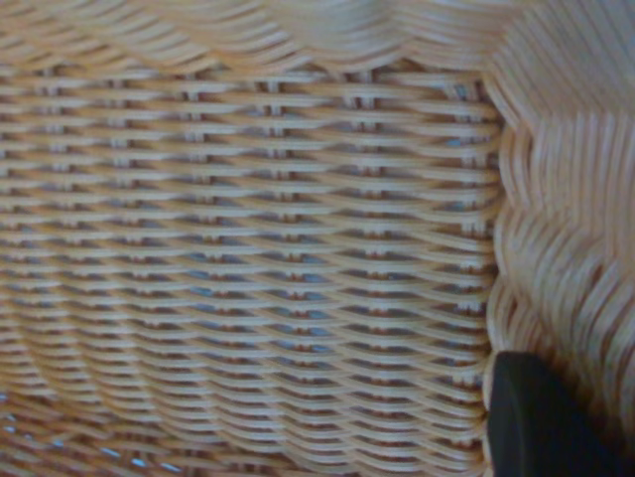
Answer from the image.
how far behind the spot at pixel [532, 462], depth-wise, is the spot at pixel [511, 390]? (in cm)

2.3 cm

